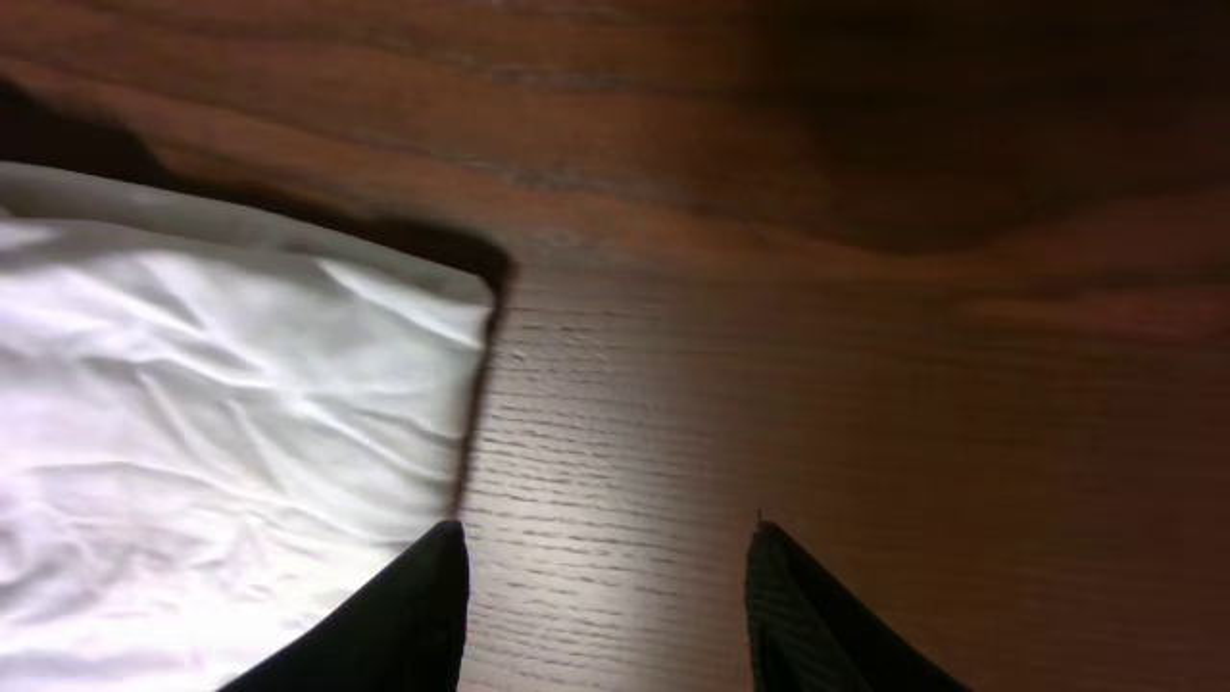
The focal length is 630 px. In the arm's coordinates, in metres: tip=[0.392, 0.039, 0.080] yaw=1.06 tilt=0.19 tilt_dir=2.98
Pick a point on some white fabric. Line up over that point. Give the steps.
White fabric: at (241, 352)
Spot straight below the gripper: (632, 385)
Offset right in the picture ≈ -0.122 m
Offset up in the picture ≈ 0.006 m
Picture right, in the arm's axes = (cos(yaw), sin(yaw)) = (cos(1.06), sin(1.06)) = (0.489, 0.872)
Picture up, in the arm's axes = (-sin(yaw), cos(yaw)) = (-0.872, 0.489)
Move = offset right × picture right + offset up × picture up = -0.122 × (0.489, 0.872) + 0.006 × (-0.872, 0.489) = (-0.065, -0.103) m
New position = tip + move = (0.392, 0.039) + (-0.065, -0.103) = (0.327, -0.064) m
Distance to move = √((-0.065)² + (-0.103)²) = 0.122 m
Lined up already (within 0.02 m)? 0.122 ≥ 0.02, so no
